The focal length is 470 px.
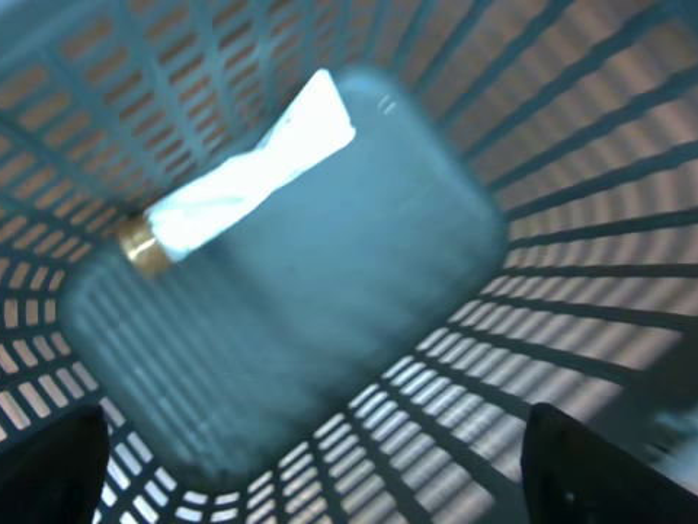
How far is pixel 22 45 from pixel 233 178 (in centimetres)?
19.6

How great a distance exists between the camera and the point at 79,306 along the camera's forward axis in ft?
1.216

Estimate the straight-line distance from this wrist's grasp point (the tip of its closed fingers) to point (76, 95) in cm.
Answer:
21.0

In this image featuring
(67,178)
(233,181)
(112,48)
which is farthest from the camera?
(233,181)

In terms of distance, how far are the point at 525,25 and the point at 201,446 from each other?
1.246 feet

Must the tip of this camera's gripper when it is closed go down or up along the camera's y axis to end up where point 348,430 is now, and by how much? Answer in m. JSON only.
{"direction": "down", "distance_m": 0.088}

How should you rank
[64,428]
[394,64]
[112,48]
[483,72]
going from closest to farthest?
[64,428]
[112,48]
[483,72]
[394,64]

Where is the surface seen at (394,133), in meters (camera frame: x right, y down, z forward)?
(0.040, -0.115, 0.429)

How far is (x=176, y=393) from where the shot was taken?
0.382m

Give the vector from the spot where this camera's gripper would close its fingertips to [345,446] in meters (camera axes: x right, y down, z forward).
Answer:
(0.007, 0.094, 0.233)

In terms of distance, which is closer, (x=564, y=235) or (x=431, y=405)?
(x=431, y=405)

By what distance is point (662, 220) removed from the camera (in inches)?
10.68

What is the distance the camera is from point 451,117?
39.3 cm

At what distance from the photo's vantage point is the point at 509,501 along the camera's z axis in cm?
19.2

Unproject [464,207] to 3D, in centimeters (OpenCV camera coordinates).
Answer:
(10.2, -4.9, 43.2)

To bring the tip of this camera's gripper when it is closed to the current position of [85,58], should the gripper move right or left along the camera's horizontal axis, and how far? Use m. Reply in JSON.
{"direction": "left", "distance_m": 0.111}

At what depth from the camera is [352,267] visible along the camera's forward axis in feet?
1.360

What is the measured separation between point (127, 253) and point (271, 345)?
13.9 centimetres

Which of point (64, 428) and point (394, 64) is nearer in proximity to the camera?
point (64, 428)

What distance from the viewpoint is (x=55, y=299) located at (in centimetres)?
35.2

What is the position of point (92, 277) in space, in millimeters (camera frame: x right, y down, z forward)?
(-213, 13, 374)

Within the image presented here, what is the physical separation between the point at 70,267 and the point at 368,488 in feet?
0.909

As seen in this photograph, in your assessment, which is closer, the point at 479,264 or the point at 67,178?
the point at 67,178

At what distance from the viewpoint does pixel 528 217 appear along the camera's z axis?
1.287 feet

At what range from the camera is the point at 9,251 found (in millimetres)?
280

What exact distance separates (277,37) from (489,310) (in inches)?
9.68

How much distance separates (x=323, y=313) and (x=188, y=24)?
247mm
